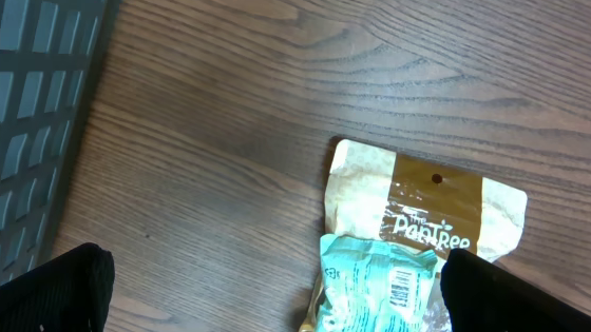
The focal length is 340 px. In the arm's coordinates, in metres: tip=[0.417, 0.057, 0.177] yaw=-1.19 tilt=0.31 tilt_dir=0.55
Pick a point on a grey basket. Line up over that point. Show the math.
Grey basket: at (21, 15)
Going straight down, the gripper lands at: (283, 151)
Error right in the picture: about -0.115 m
Error up in the picture: about 0.081 m
Picture right, in the arm's axes = (cos(yaw), sin(yaw)) = (cos(-1.19), sin(-1.19)) = (0.372, -0.928)
Picture up, in the arm's axes = (-sin(yaw), cos(yaw)) = (0.928, 0.372)
Move = error right * picture right + error up * picture up = -0.115 * (0.372, -0.928) + 0.081 * (0.928, 0.372) = (0.032, 0.137) m
Target = tip + move = (0.417, 0.057) + (0.032, 0.137) = (0.449, 0.194) m
Length of the move = sqrt(0.032^2 + 0.137^2) = 0.141 m
Lined up already (within 0.02 m)? 0.141 >= 0.02, so no
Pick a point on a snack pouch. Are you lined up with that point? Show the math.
Snack pouch: at (411, 201)
Going straight down, the gripper lands at: (283, 151)
Error right in the picture: about 0.092 m
Error up in the picture: about -0.029 m
Picture right, in the arm's axes = (cos(yaw), sin(yaw)) = (cos(-1.19), sin(-1.19)) = (0.372, -0.928)
Picture up, in the arm's axes = (-sin(yaw), cos(yaw)) = (0.928, 0.372)
Move = error right * picture right + error up * picture up = 0.092 * (0.372, -0.928) + (-0.029) * (0.928, 0.372) = (0.007, -0.096) m
Target = tip + move = (0.417, 0.057) + (0.007, -0.096) = (0.424, -0.039) m
Length of the move = sqrt(0.007^2 + (-0.096)^2) = 0.096 m
Lined up (within 0.02 m)? 0.096 >= 0.02, so no
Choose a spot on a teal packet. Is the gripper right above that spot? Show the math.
Teal packet: at (378, 277)
Going straight down, the gripper lands at: (283, 151)
Error right in the picture: about 0.067 m
Error up in the picture: about -0.080 m
Picture right, in the arm's axes = (cos(yaw), sin(yaw)) = (cos(-1.19), sin(-1.19)) = (0.372, -0.928)
Picture up, in the arm's axes = (-sin(yaw), cos(yaw)) = (0.928, 0.372)
Move = error right * picture right + error up * picture up = 0.067 * (0.372, -0.928) + (-0.080) * (0.928, 0.372) = (-0.049, -0.092) m
Target = tip + move = (0.417, 0.057) + (-0.049, -0.092) = (0.368, -0.035) m
Length of the move = sqrt((-0.049)^2 + (-0.092)^2) = 0.104 m
Lined up (within 0.02 m)? 0.104 >= 0.02, so no
